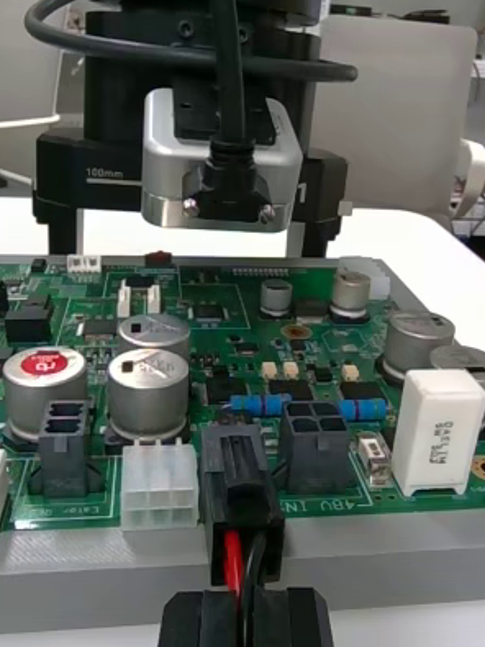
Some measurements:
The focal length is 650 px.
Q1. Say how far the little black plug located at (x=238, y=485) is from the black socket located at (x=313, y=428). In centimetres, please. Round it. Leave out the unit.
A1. 2

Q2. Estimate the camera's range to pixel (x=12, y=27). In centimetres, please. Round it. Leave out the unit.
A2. 170

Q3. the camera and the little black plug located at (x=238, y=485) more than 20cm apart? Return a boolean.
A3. False

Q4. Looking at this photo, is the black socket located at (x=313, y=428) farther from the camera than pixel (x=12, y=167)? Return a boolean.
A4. False

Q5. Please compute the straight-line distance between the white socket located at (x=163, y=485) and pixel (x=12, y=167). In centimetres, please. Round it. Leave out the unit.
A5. 167

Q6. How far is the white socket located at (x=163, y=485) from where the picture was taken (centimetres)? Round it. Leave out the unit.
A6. 12

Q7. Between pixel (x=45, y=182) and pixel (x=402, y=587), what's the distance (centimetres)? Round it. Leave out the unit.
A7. 18

